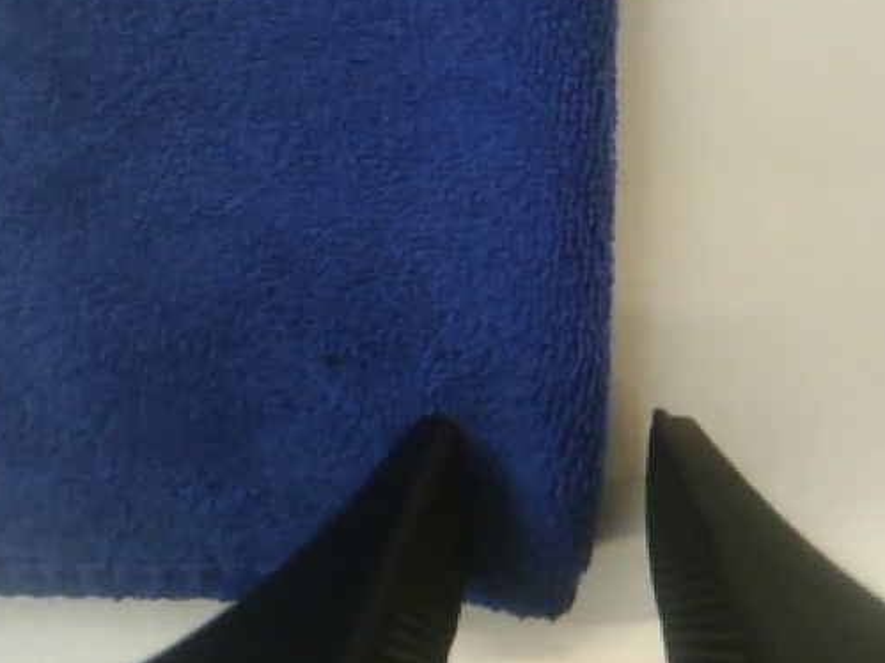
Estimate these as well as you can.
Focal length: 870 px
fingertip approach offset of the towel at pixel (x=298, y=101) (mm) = 23
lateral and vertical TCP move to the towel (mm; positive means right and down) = [-36, -47]
